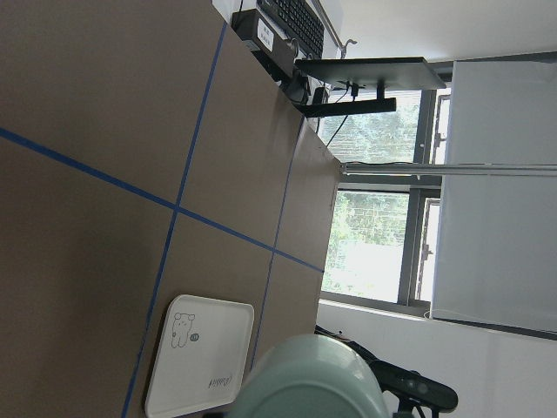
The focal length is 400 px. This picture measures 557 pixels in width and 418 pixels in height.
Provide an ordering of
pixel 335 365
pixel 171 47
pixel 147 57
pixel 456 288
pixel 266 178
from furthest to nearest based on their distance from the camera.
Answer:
pixel 456 288
pixel 266 178
pixel 171 47
pixel 147 57
pixel 335 365

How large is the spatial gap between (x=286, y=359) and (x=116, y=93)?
0.549 meters

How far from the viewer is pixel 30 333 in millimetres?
512

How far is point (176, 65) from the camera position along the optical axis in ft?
2.324

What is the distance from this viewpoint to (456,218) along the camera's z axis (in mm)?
2494

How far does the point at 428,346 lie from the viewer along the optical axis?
230.0 centimetres

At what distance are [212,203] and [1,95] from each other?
42.9 centimetres

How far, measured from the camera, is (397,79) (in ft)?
3.648

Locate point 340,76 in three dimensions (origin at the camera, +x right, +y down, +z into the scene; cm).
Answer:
(17.2, -37.2, 111.7)

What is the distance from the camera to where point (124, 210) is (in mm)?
633

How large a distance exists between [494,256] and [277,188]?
182.3 centimetres

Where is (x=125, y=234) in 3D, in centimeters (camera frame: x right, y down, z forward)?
(-24.1, 3.8, 63.7)

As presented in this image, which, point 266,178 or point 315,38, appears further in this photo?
point 315,38

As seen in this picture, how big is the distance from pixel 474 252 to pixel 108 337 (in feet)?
7.479

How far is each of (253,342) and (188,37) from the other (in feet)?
2.361

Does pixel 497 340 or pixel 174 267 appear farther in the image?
pixel 497 340

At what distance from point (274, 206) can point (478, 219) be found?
72.16 inches

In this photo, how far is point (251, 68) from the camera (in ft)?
3.016

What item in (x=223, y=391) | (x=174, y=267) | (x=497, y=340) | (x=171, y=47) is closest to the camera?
(x=171, y=47)

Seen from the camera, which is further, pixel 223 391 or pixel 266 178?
pixel 266 178

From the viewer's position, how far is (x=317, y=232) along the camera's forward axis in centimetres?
134.2

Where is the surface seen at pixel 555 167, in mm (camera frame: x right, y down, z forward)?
(855, -133, 1240)

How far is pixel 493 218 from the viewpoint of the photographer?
2407 mm
